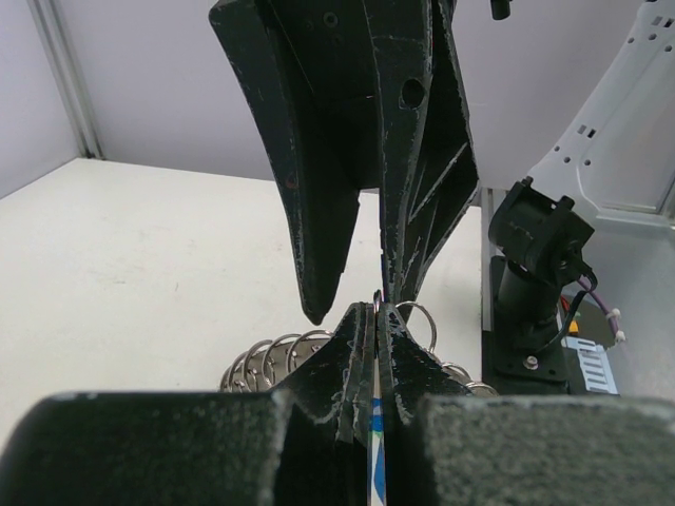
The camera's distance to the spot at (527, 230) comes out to 411 mm.
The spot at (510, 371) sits 429 mm from the camera.
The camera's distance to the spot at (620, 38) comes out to 590 mm.
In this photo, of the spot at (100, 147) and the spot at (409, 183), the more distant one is the spot at (100, 147).
